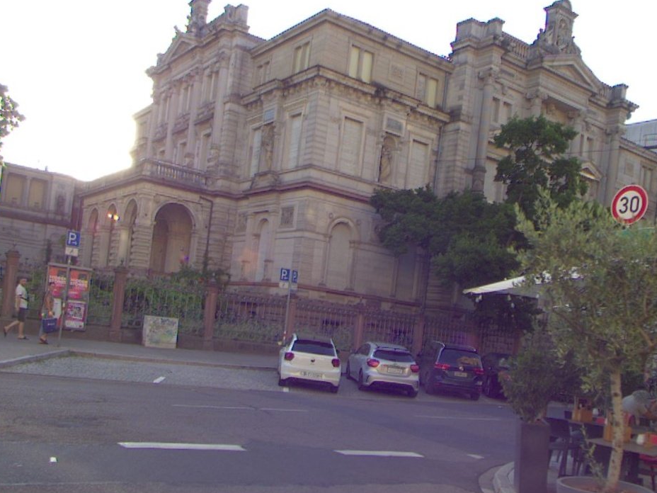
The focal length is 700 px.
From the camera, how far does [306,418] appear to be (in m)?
12.6

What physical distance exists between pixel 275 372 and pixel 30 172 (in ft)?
175

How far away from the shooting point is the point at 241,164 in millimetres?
41290

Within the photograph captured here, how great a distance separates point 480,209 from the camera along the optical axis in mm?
35431

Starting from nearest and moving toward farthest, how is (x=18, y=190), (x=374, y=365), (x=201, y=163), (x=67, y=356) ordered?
(x=67, y=356) < (x=374, y=365) < (x=201, y=163) < (x=18, y=190)

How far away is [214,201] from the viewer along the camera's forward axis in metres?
40.7

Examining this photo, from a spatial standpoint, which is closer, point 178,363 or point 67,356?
point 67,356

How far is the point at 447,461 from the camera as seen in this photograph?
32.9 ft

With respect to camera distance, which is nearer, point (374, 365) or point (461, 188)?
point (374, 365)

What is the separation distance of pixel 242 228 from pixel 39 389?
2782cm

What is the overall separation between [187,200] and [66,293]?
1811cm

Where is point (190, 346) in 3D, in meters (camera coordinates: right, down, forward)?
(-4.89, 3.40, 24.60)

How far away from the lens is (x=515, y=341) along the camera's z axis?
114 feet

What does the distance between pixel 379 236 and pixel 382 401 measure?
16.4 m

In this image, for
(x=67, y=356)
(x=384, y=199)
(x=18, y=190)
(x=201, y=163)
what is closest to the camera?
(x=67, y=356)

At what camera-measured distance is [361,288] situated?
36.7 metres

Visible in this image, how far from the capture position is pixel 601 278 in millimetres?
5374

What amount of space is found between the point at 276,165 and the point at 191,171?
27.5 ft

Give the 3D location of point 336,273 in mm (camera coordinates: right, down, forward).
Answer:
(424, 1383, 36073)

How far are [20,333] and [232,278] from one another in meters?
20.7

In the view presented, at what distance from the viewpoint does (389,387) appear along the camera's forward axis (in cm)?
2034

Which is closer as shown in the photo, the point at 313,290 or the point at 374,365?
the point at 374,365

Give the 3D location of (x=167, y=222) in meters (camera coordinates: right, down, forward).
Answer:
(-9.91, -1.39, 43.30)
